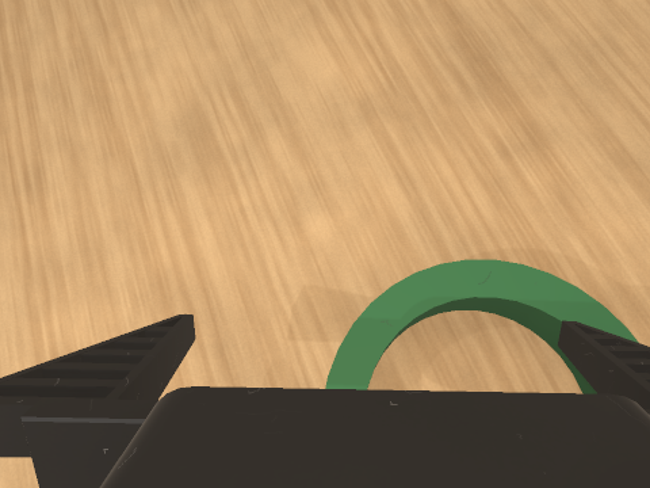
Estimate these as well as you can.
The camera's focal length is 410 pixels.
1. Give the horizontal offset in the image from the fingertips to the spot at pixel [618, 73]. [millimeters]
112mm to the right, more or less.
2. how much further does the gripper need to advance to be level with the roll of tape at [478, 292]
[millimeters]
12mm or so.
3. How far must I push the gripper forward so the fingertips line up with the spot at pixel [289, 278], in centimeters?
4.1cm ahead.
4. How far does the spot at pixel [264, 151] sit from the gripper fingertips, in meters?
Close to 0.099m.
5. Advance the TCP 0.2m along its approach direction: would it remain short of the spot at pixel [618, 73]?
no
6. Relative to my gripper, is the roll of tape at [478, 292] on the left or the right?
Right!
